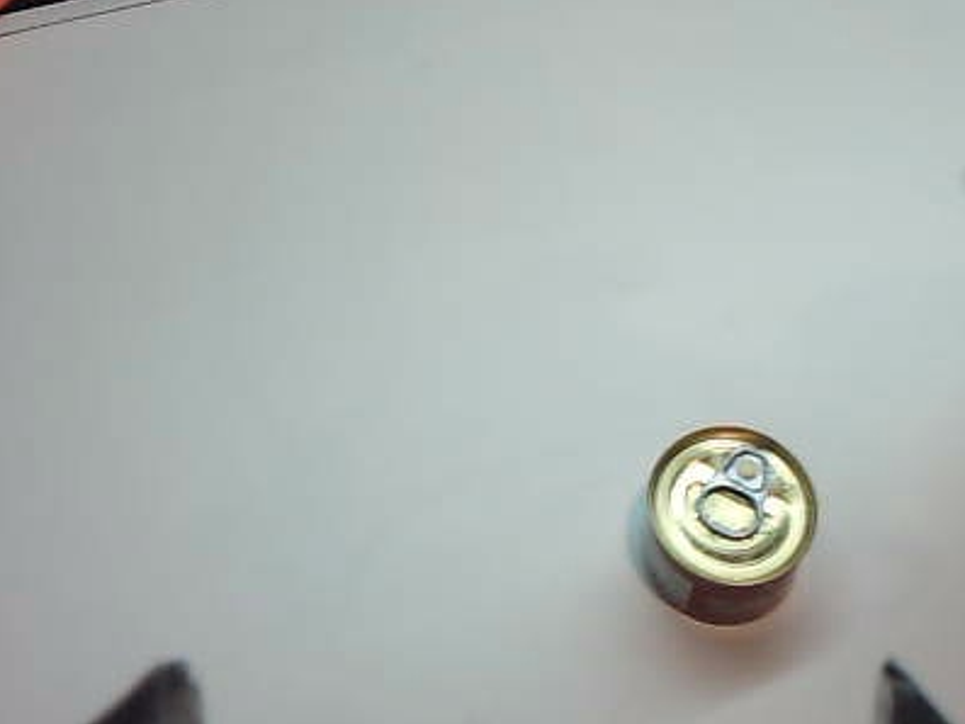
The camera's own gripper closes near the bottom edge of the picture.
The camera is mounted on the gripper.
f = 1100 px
Looking down the gripper's axis, the fingertips are behind the can near x=728, y=499 by 188 millimeters.
From the hand's current position, the can near x=728, y=499 is to the right.
